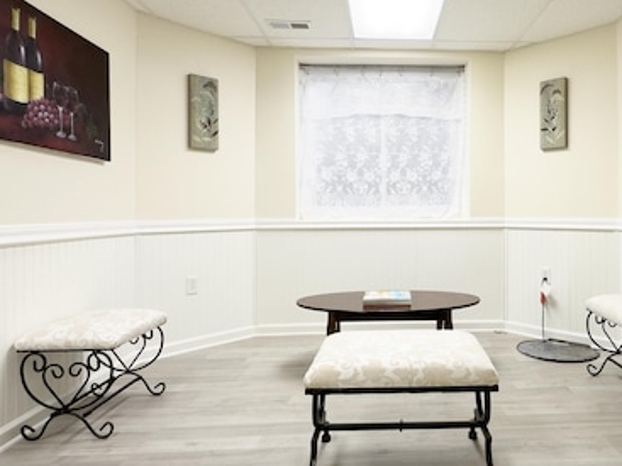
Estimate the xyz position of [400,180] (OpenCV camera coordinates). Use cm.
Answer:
(82, -47, 407)

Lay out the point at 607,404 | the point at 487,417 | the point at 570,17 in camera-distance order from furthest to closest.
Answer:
1. the point at 570,17
2. the point at 607,404
3. the point at 487,417

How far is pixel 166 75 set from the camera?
3710 mm

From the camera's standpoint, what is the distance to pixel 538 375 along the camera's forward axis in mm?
2789

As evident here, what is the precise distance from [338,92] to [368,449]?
3.01 metres

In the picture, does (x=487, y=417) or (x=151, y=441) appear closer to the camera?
(x=487, y=417)

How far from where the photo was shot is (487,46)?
12.1ft

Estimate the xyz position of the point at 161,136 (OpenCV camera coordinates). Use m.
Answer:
(-1.05, -0.72, 3.70)

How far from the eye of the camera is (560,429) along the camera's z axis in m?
2.09

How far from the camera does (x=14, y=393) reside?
254 centimetres

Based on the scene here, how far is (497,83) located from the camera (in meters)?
3.84

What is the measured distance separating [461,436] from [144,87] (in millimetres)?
3123

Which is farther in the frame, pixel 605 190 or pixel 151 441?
pixel 605 190

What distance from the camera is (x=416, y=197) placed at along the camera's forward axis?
405 centimetres

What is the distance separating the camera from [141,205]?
3.64 metres

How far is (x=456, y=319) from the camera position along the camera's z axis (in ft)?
12.8

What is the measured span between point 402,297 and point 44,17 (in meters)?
2.46

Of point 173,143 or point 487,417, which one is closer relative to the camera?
point 487,417

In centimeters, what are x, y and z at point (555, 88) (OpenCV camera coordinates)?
(196, -116, 343)

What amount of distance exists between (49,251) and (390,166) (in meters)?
2.52

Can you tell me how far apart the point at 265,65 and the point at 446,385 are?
3273 mm

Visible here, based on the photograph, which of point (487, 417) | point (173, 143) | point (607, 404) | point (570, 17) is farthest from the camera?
point (173, 143)

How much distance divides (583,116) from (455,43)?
1.20 meters
